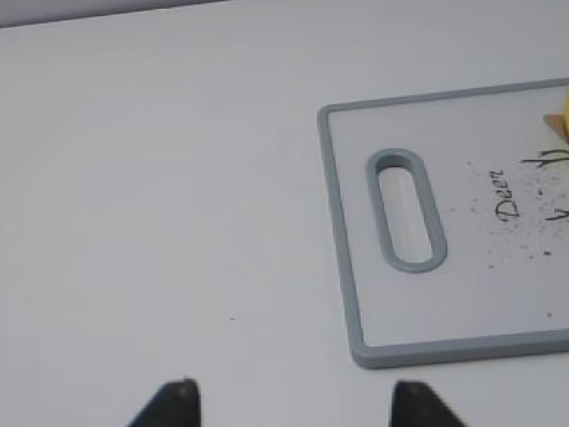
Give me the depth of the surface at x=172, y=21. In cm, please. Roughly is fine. 68 centimetres.
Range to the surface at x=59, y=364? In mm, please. 423 millimetres.
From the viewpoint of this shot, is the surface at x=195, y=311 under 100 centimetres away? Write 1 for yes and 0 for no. 1
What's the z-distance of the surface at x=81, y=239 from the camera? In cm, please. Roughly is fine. 49 centimetres.
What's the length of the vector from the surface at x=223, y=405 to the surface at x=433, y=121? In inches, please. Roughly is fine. 11 inches.
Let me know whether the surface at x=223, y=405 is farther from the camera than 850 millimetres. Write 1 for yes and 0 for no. 0
